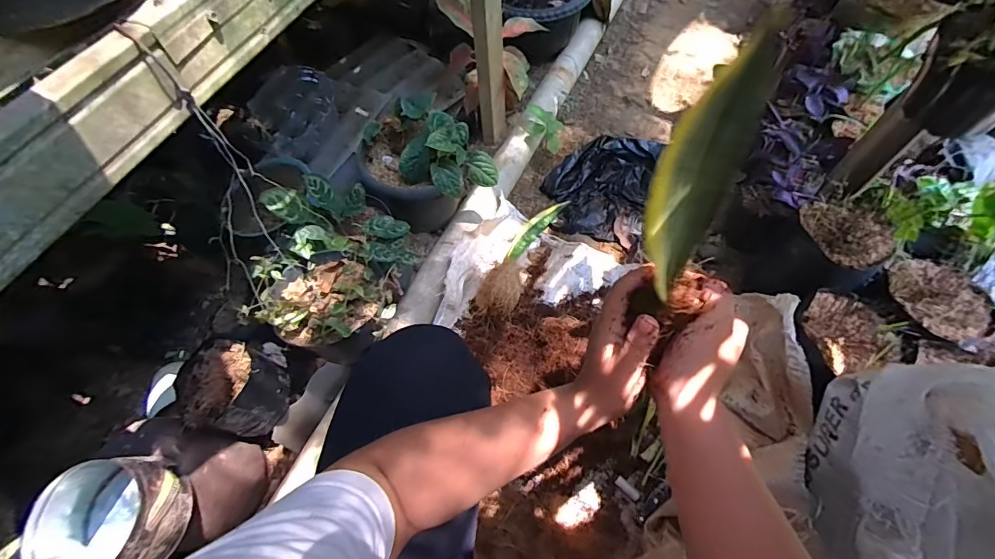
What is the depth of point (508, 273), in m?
1.021
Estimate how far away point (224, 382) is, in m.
0.660
